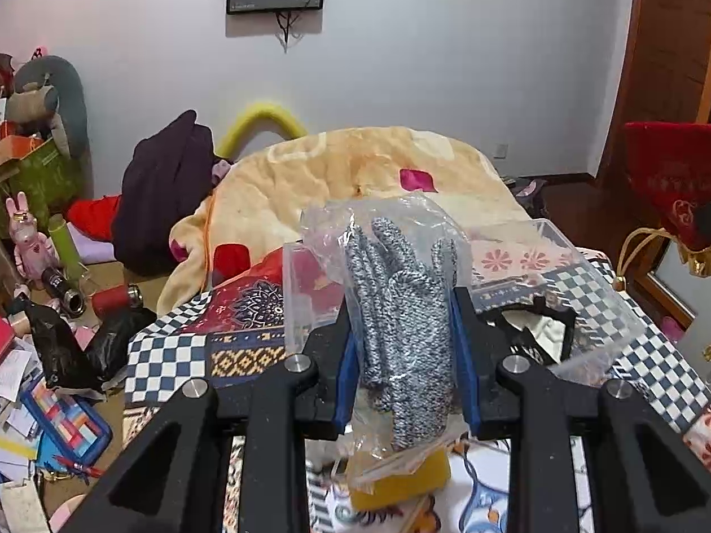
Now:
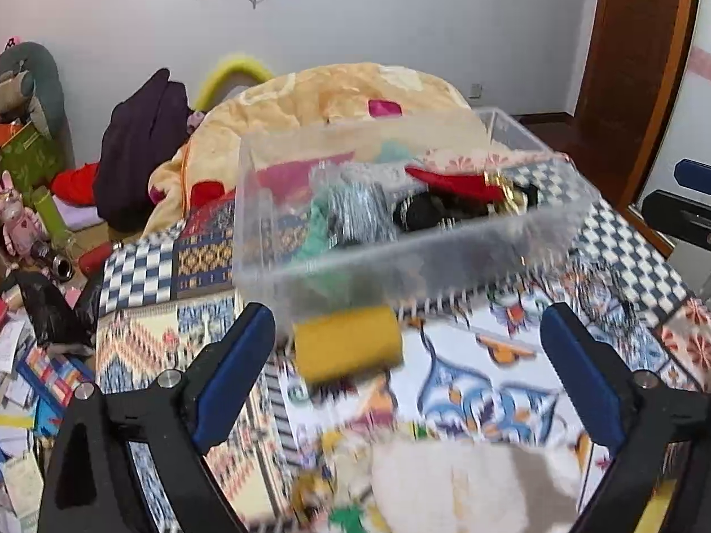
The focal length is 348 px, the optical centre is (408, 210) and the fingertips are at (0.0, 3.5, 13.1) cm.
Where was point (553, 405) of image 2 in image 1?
[580, 518]
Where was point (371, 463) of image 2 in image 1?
out of view
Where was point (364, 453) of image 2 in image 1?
out of view
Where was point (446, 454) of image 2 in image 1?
out of view
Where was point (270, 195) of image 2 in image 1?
[309, 301]
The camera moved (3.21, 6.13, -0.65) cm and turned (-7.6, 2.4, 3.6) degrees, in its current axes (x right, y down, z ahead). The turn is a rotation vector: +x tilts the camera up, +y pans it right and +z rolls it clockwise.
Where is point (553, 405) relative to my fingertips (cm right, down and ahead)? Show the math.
Same point in image 1: (580, 518)
Lens distortion: too large to triangulate
Estimated depth ≈ 18.3 cm
Right of the camera ≈ 9.3 cm
Down from the camera ≈ 12.5 cm
Offset = (right, down, depth) - fingertips = (9.3, 12.5, 18.3) - (0.0, 3.5, 13.1) = (9.3, 9.0, 5.2) cm
Would the fingertips close on that exact spot? no
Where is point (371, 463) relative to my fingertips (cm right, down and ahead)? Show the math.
Same point in image 1: out of view, so can't triangulate
Estimated depth ≈ 13.6 cm
Right of the camera ≈ -1.8 cm
Down from the camera ≈ 12.3 cm
Offset = (right, down, depth) - fingertips = (-1.8, 12.3, 13.6) - (0.0, 3.5, 13.1) = (-1.8, 8.8, 0.5) cm
Would the fingertips close on that exact spot? no
